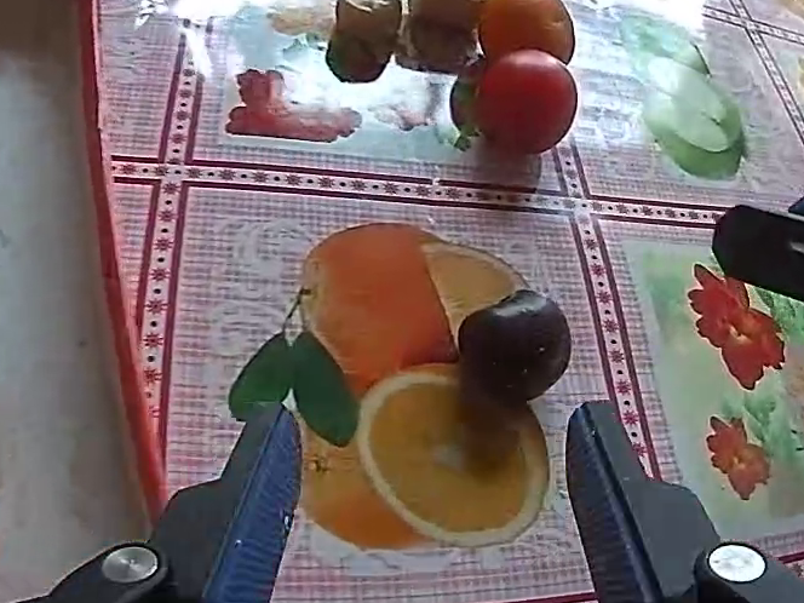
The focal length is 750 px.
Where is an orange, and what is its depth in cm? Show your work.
Pixel: (526, 16)
Edges: (480, 19), (572, 24)
Span in pixels = √((572 − 480)² + (24 − 19)²) = 92 px
True span ≈ 3.1 cm
Depth = focal length × true span ÷ span in pixels = 750 × 3.1 ÷ 92 = 25.3 cm
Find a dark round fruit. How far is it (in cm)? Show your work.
Pixel: (512, 344)
Edges: (465, 375), (567, 324)
Span in pixels = √((567 − 465)² + (375 − 324)²) = 114 px
True span ≈ 2.7 cm
Depth = focal length × true span ÷ span in pixels = 750 × 2.7 ÷ 114 = 17.8 cm
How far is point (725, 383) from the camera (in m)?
0.21
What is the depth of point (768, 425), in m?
0.20
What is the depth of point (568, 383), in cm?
19.5
